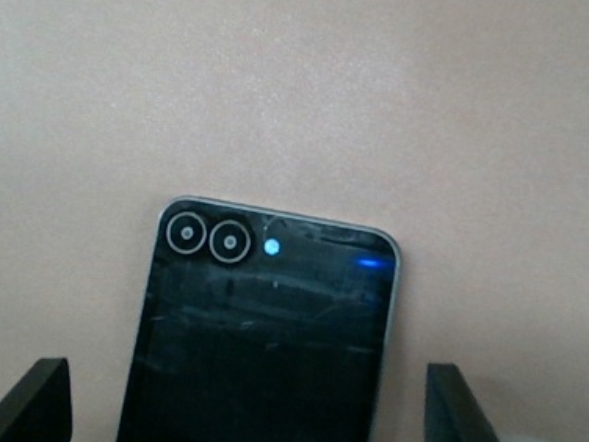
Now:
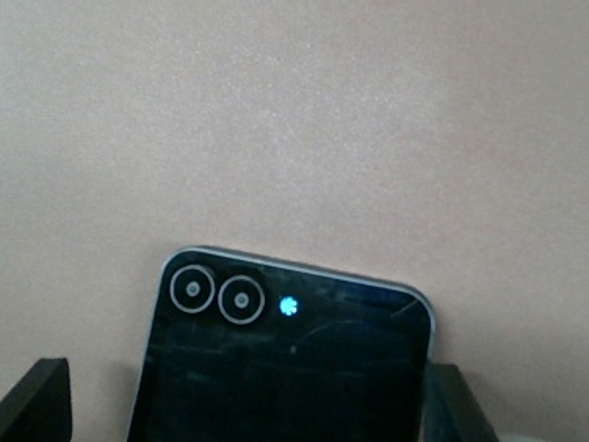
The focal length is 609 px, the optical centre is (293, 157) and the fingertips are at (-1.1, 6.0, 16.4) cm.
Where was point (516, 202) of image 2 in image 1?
[474, 156]
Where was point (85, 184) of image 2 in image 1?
[89, 144]
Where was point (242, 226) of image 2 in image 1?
[230, 180]
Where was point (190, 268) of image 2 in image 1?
[184, 215]
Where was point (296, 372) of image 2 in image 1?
[279, 307]
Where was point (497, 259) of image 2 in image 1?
[458, 206]
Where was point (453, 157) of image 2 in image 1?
[419, 116]
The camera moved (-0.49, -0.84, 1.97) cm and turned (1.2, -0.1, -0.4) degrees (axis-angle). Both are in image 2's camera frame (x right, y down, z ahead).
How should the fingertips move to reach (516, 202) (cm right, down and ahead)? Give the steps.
Same point in image 1: (474, 156)
Lens distortion: small
Corrected for the turn = (474, 156) rotated by (-1.2, 0.1, 0.4) degrees = (475, 170)
Shift in x = 475 − 516 = -41 px
Pixels from centre = 475 − 293 = 182 px
Depth = (focal length × move right − pixels from centre × move ahead) / shift = (609 × (-0.49) − 182 × 1.97) / (-41) = (-298.41 − 358.54) / (-41) = -656.95 / (-41) = 16.0 cm
Right of the camera = (x − centre x) × depth / focal length = (516 − 293) × 16.0 / 609 = 5.9 cm
Down from the camera = (y − centre y) × depth / focal length = (202 − 157) × 16.0 / 609 = 1.2 cm
Offset = (right, down, depth) − fingertips = (5.9, 1.2, 16.0) − (-1.1, 6.0, 16.4) = (7.0, -4.8, -0.4) cm
Would the fingertips close on that exact spot? no
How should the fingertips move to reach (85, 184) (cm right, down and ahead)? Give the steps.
Same point in image 1: (89, 144)
Lens distortion: small
Corrected for the turn = (89, 144) rotated by (-1.2, 0.1, 0.4) degrees = (90, 155)
Shift in y = 155 − 184 = -29 px
Pixels from centre = 155 − 157 = -2 px
Depth = (focal length × move down − pixels from centre × move ahead) / shift = (609 × (-0.84) − (-2) × 1.97) / (-29) = (-511.56 − (-3.94)) / (-29) = -507.62 / (-29) = 17.5 cm
Right of the camera = (x − centre x) × depth / focal length = (85 − 293) × 17.5 / 609 = -6.0 cm
Down from the camera = (y − centre y) × depth / focal length = (184 − 157) × 17.5 / 609 = 0.8 cm
Offset = (right, down, depth) − fingertips = (-6.0, 0.8, 17.5) − (-1.1, 6.0, 16.4) = (-4.9, -5.2, 1.1) cm
Would the fingertips close on that exact spot? no
